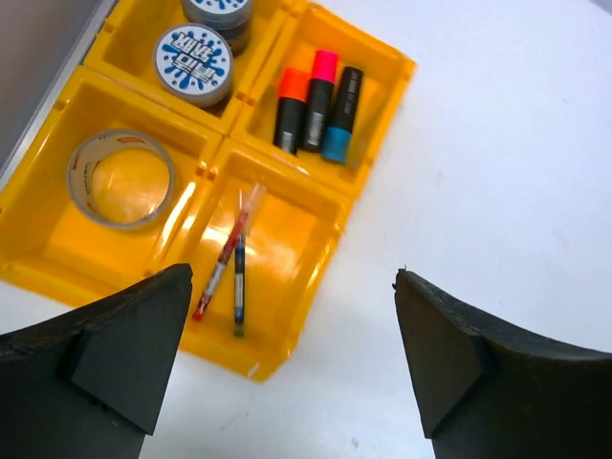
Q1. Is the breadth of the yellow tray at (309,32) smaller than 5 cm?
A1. no

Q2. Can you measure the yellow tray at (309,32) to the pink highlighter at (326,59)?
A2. 3.2 cm

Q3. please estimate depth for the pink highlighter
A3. 38.2 cm

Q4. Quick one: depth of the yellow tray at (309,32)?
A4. 37.9 cm

